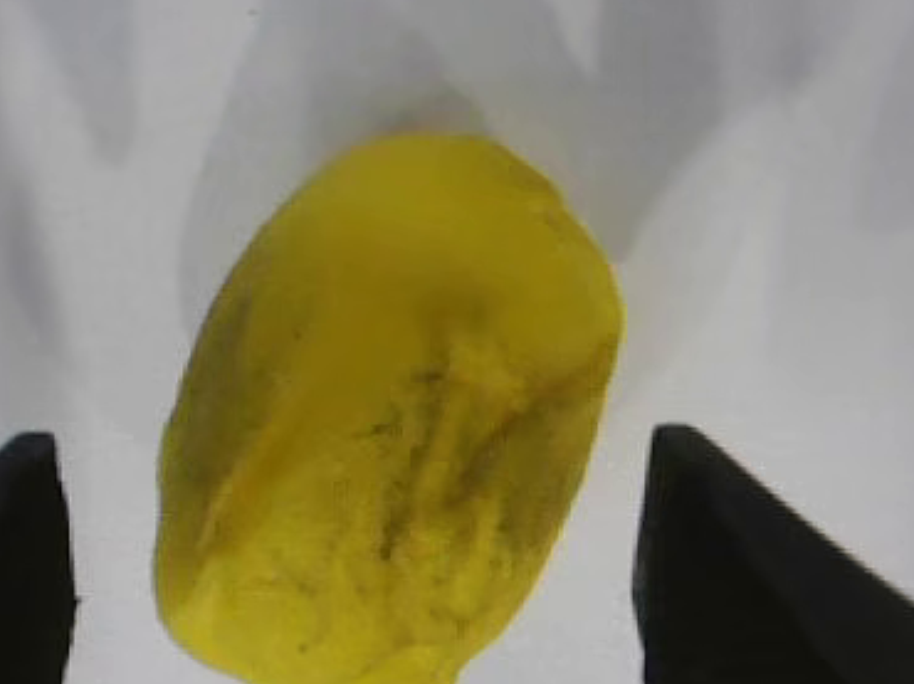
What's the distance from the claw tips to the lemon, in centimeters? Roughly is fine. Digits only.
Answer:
1
